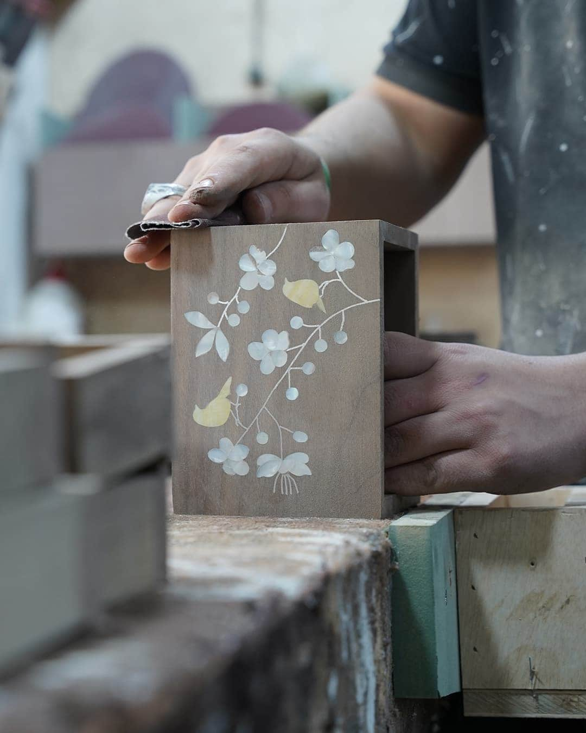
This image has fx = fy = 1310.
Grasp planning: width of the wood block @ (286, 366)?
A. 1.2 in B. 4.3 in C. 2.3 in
B
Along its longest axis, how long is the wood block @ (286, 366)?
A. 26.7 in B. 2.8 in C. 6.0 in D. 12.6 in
C
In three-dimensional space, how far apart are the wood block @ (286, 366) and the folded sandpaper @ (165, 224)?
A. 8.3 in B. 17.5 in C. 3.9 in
C
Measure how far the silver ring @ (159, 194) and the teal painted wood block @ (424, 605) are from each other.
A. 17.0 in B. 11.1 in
B
